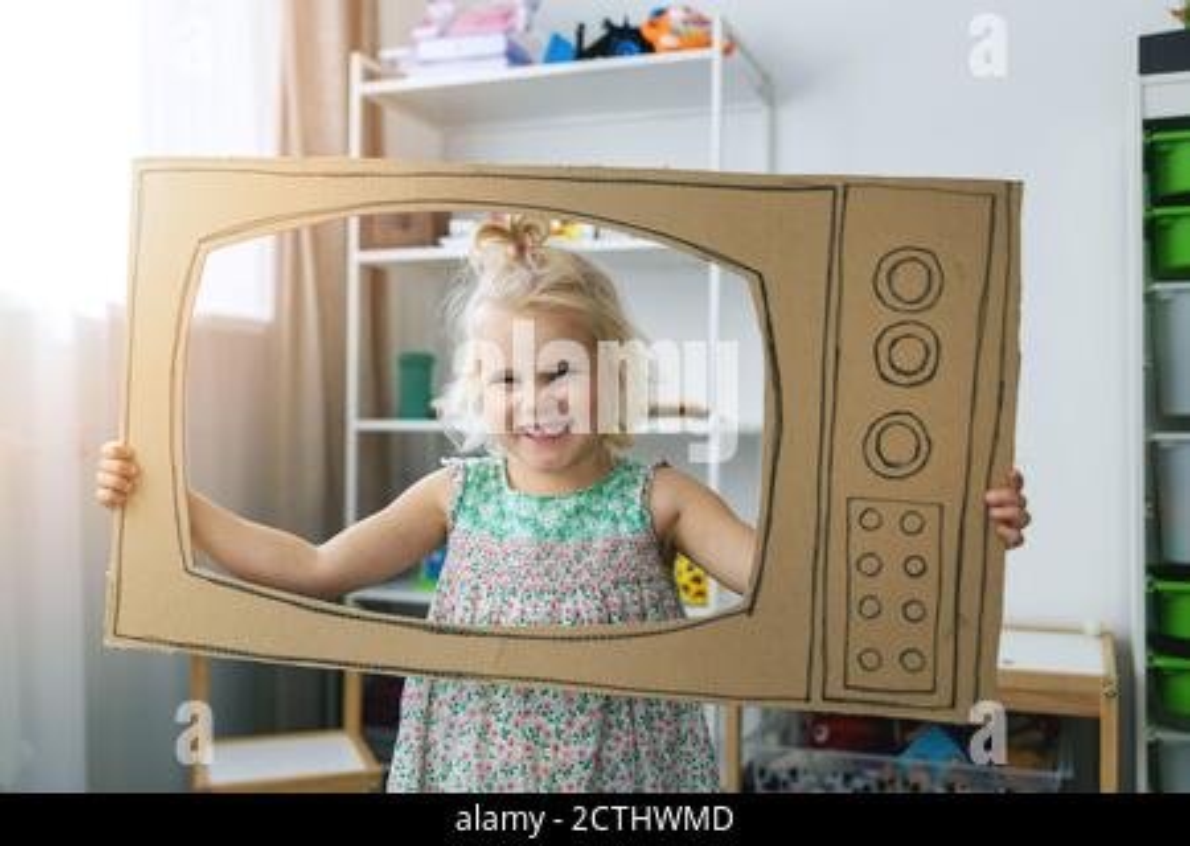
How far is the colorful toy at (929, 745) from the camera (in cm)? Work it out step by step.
Edges: (900, 752), (967, 759)
Actual size ≈ 11.2 cm
Size in the image = √((967 - 900)² + (759 - 752)²) = 67 px
Focal length ≈ 1150 px
Depth = focal length × actual size / size in the image = 1150 × 11.2 / 67 = 192.2 cm
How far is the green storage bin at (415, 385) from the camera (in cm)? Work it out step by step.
Edges: (416, 351), (415, 419)
Actual size ≈ 11.4 cm
Size in the image = √((416 - 415)² + (419 - 351)²) = 68 px
Depth = focal length × actual size / size in the image = 1150 × 11.4 / 68 = 192.8 cm
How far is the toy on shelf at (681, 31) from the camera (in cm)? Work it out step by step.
Edges: (640, 31), (728, 32)
Actual size ≈ 15.3 cm
Size in the image = √((728 - 640)² + (32 - 31)²) = 88 px
Depth = focal length × actual size / size in the image = 1150 × 15.3 / 88 = 199.9 cm
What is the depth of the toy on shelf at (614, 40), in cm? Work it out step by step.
Edges: (575, 54), (653, 47)
Actual size ≈ 14.1 cm
Size in the image = √((653 - 575)² + (54 - 47)²) = 78 px
Depth = focal length × actual size / size in the image = 1150 × 14.1 / 78 = 207.9 cm
